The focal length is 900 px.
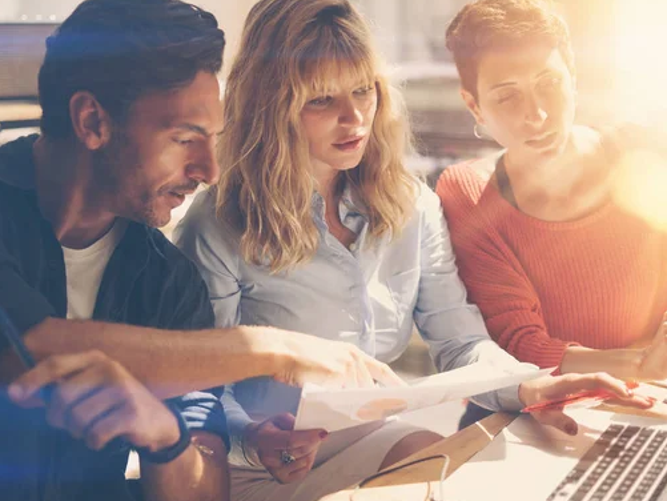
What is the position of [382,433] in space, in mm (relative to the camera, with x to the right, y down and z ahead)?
(88, 328, 1607)

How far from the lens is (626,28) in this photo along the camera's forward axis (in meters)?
2.25

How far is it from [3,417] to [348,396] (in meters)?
0.49

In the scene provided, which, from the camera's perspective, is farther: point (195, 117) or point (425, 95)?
point (425, 95)

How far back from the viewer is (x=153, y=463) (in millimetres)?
1268

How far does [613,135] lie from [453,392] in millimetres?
848

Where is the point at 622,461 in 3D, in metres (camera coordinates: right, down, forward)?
(0.37, 0.27, 1.17)

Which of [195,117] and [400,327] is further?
[400,327]

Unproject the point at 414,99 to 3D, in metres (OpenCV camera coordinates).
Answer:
(0.19, -0.36, 2.12)

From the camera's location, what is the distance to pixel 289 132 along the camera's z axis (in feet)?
5.06

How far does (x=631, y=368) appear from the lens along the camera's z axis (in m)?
1.64

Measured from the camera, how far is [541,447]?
4.03 ft

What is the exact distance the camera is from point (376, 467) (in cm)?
155

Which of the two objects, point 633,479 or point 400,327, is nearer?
point 633,479

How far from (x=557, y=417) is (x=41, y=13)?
102 centimetres

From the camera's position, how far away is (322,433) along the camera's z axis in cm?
131

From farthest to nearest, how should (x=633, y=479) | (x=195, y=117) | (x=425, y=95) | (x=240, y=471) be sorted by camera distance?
(x=425, y=95) → (x=240, y=471) → (x=195, y=117) → (x=633, y=479)

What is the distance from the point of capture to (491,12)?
5.52 ft

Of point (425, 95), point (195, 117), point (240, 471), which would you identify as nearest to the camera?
point (195, 117)

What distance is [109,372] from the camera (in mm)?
1131

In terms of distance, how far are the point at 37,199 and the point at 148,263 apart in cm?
19

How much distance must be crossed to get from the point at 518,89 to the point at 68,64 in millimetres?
866

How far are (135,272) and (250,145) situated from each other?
0.32 m
